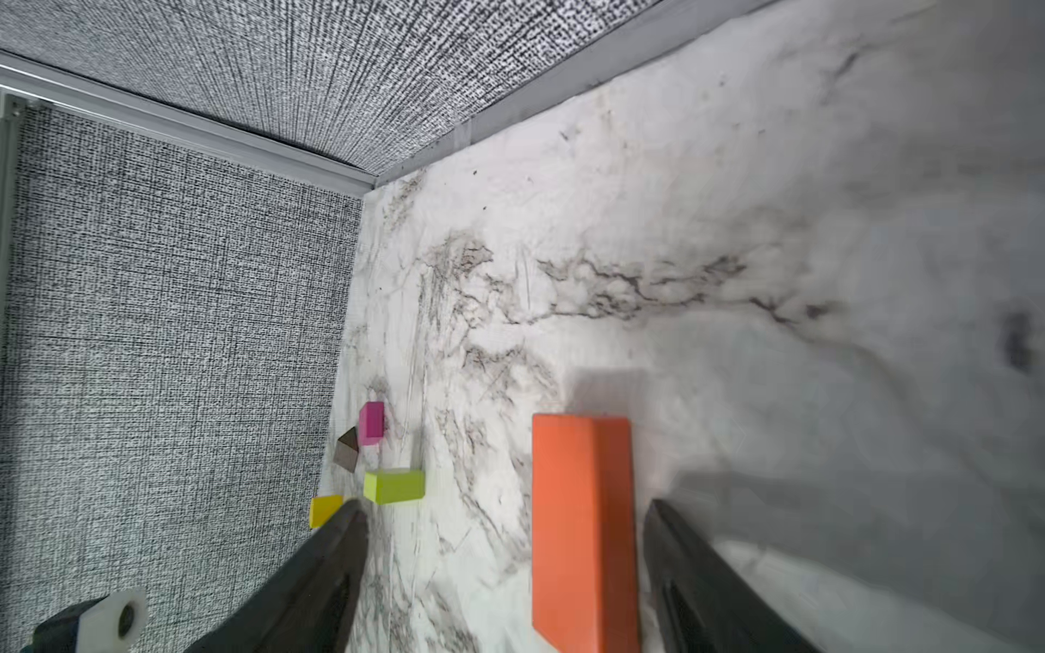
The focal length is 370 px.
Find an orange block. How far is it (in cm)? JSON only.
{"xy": [585, 586], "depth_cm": 9.4}
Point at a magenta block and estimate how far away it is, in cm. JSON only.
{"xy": [372, 416], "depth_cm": 32.0}
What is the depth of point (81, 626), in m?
0.239
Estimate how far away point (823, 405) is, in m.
0.071
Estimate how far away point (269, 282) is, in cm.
57.5
